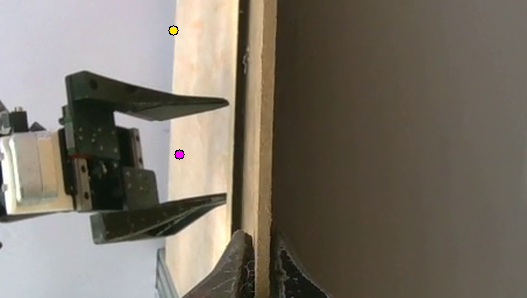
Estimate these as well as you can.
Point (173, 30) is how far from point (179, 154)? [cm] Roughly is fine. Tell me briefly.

21 centimetres

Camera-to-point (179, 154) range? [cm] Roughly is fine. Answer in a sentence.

The camera is 72 centimetres from point (179, 154).

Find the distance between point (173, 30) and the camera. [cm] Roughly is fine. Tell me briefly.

81 centimetres, roughly.

